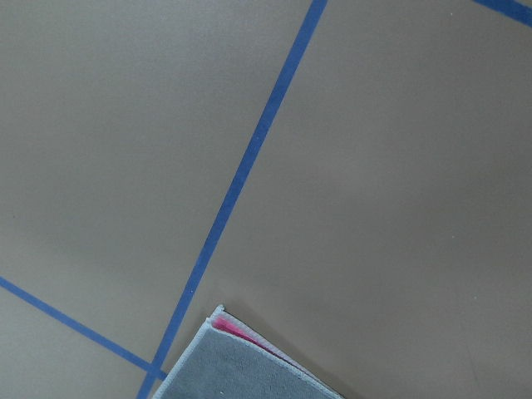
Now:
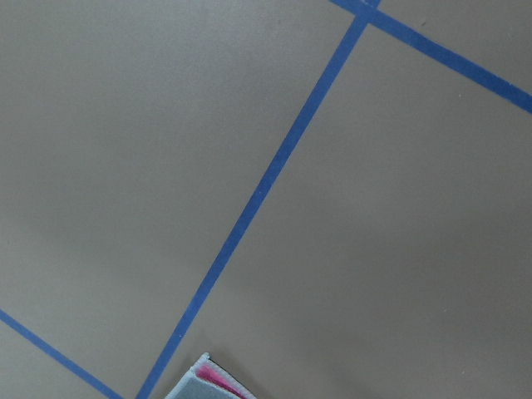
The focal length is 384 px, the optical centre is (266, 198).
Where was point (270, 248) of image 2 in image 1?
[274, 193]
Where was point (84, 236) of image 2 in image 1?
[87, 201]
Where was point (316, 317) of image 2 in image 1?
[325, 257]
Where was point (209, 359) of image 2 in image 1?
[223, 311]
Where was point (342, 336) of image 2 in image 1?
[352, 273]
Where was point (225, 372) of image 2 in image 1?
[240, 322]
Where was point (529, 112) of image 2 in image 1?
[524, 23]
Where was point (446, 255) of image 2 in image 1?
[451, 180]
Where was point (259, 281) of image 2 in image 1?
[266, 227]
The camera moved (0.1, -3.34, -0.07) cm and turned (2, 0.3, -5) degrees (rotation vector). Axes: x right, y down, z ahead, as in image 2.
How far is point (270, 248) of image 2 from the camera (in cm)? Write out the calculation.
Match in image 1: (274, 193)
Lens distortion: small
Corrected for the turn = (274, 193) rotated by (-2, -0.3, 5) degrees = (272, 207)
Shift in y = 207 - 248 = -41 px
Pixels from centre = 207 - 198 = 9 px
Depth = (focal length × move down - pixels from centre × move ahead) / shift = (384 × (-3.34) - 9 × (-0.07)) / (-41) = (-1282.56 - (-0.63)) / (-41) = -1281.93 / (-41) = 31.3 cm
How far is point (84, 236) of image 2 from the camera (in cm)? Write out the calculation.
Match in image 1: (87, 201)
Lens distortion: small
Corrected for the turn = (87, 201) rotated by (-2, -0.3, 5) degrees = (84, 199)
Shift in y = 199 - 236 = -37 px
Pixels from centre = 199 - 198 = 1 px
Depth = (focal length × move down - pixels from centre × move ahead) / shift = (384 × (-3.34) - 1 × (-0.07)) / (-37) = (-1282.56 - (-0.07)) / (-37) = -1282.49 / (-37) = 34.7 cm
